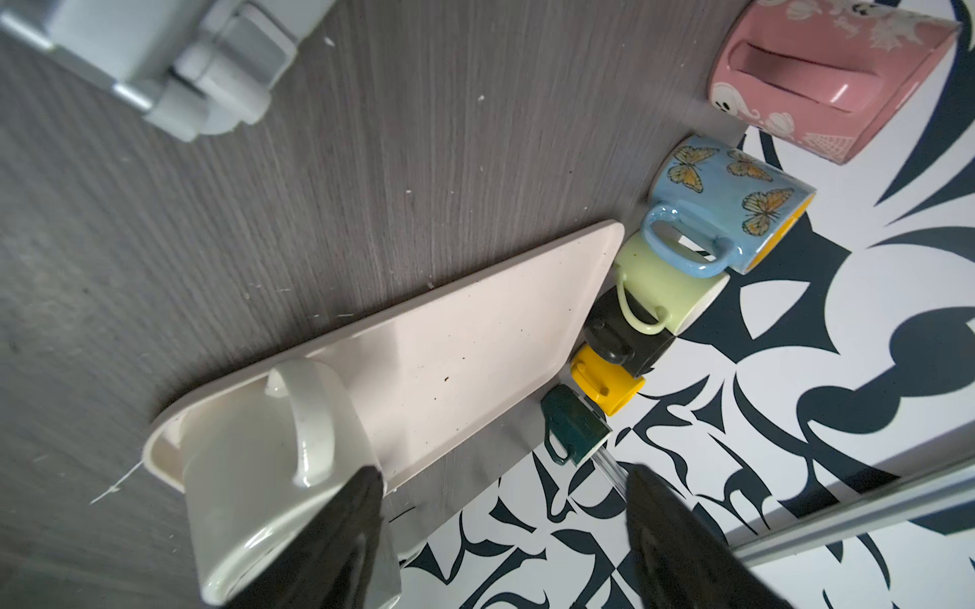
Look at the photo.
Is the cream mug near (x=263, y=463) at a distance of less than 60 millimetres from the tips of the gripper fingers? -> no
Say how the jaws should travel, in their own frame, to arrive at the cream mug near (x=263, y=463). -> 109 millimetres to the left; 50 millimetres down; 48 millimetres forward
